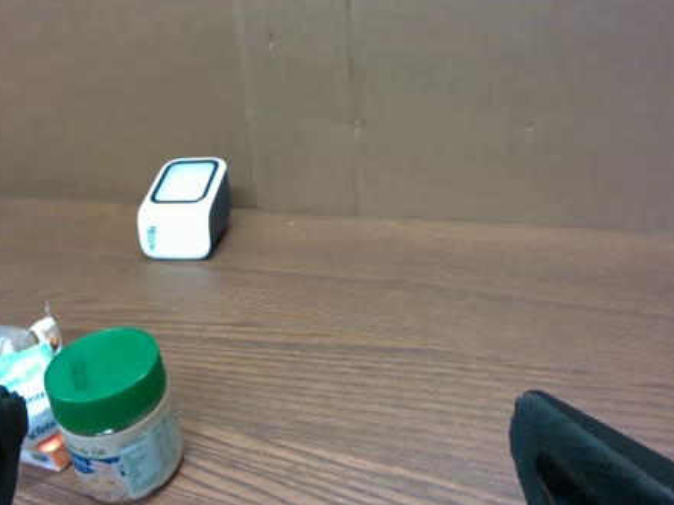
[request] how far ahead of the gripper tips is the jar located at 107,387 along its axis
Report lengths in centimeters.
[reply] 13.3cm
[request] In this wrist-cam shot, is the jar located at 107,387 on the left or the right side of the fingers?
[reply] left
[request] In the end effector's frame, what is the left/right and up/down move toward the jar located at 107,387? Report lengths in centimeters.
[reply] 9.2cm left, 11.4cm down
